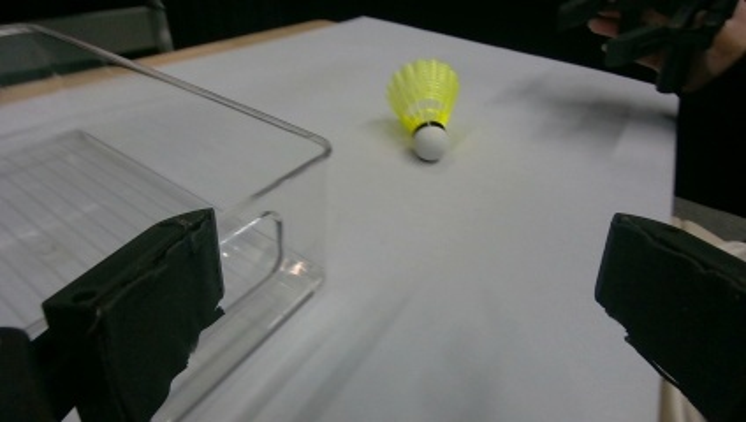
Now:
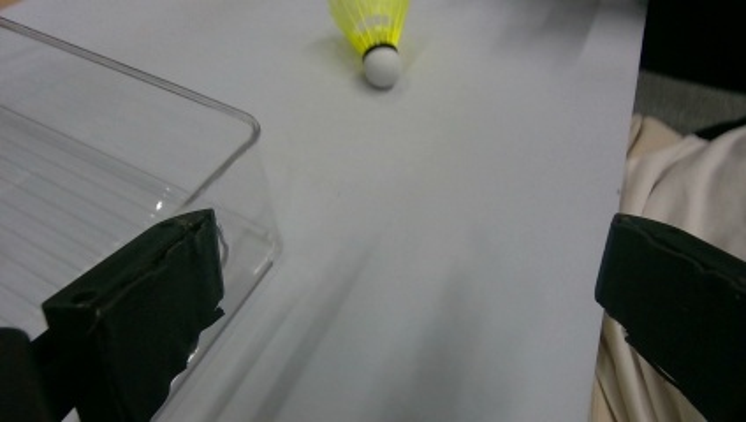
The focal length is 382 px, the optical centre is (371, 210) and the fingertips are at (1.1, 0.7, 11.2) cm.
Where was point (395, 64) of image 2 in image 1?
[443, 140]
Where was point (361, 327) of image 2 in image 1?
[396, 367]
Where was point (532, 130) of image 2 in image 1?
[572, 208]
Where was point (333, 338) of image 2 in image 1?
[366, 374]
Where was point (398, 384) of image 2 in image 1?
out of view
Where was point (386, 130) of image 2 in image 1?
[431, 195]
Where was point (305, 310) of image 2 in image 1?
[340, 341]
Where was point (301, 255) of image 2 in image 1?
[342, 291]
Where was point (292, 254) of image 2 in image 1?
[334, 288]
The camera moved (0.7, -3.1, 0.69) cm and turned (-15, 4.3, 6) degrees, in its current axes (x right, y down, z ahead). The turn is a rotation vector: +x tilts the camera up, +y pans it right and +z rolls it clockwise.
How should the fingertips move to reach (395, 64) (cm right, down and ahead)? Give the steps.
Same point in image 1: (443, 140)
Lens distortion: small
Corrected for the turn = (443, 140) rotated by (15, -4.3, -6) degrees = (405, 24)
Parallax in y = 24 − 64 = -40 px
Pixels from centre = 24 − 210 = -186 px
Depth = (focal length × move down − pixels from centre × move ahead) / parallax = (382 × (-3.1) − (-186) × 0.69) / (-40) = (-1184.2 − (-128.34)) / (-40) = -1055.86 / (-40) = 26.4 cm
Right of the camera = (x − centre x) × depth / focal length = (395 − 371) × 26.4 / 382 = 1.7 cm
Down from the camera = (y − centre y) × depth / focal length = (64 − 210) × 26.4 / 382 = -10.1 cm
From the fingertips = (right, down, depth) − fingertips = (1.7, -10.1, 26.4) − (1.1, 0.7, 11.2) = (0.6, -10.8, 15.2) cm
Is that point where the fingertips would close? no
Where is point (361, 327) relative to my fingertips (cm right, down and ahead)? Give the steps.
Same point in image 1: (396, 367)
Lens distortion: small
Corrected for the turn = (396, 367) rotated by (15, -4.3, -6) degrees = (377, 257)
Parallax in y = 257 − 327 = -70 px
Pixels from centre = 257 − 210 = 47 px
Depth = (focal length × move down − pixels from centre × move ahead) / parallax = (382 × (-3.1) − 47 × 0.69) / (-70) = (-1184.2 − 32.43) / (-70) = -1216.63 / (-70) = 17.4 cm
Right of the camera = (x − centre x) × depth / focal length = (361 − 371) × 17.4 / 382 = -0.5 cm
Down from the camera = (y − centre y) × depth / focal length = (327 − 210) × 17.4 / 382 = 5.3 cm
From the fingertips = (right, down, depth) − fingertips = (-0.5, 5.3, 17.4) − (1.1, 0.7, 11.2) = (-1.6, 4.6, 6.2) cm
Is that point where the fingertips would close? no
